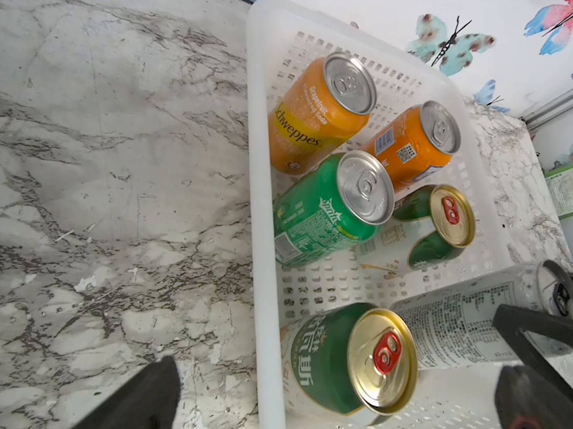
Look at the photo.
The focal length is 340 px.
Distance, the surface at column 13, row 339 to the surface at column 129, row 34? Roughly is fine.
0.24 m

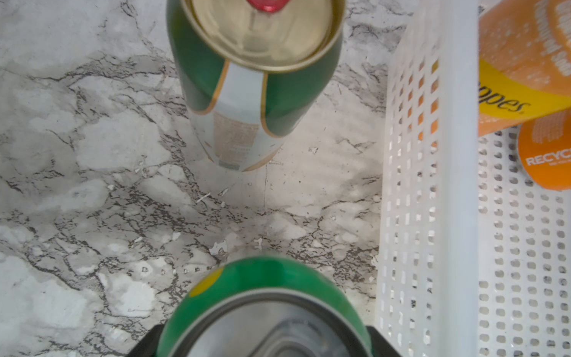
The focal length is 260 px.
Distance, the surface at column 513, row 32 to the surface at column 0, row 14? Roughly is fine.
0.30 m

